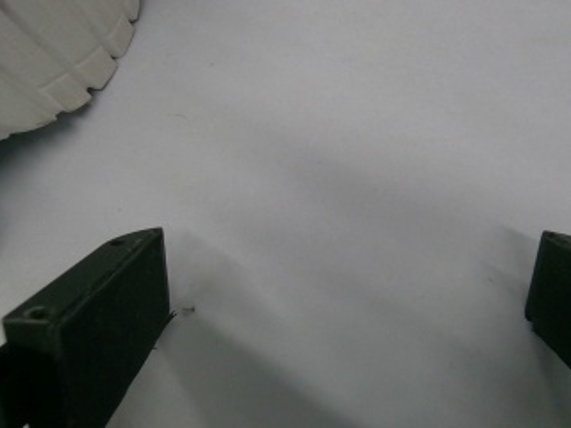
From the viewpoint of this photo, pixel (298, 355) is 9.8 cm away.
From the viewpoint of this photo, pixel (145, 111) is 13.9 cm away.
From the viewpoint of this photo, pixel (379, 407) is 9.1 cm away.
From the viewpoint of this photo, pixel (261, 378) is 9.7 cm away.
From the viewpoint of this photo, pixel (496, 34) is 14.0 cm away.
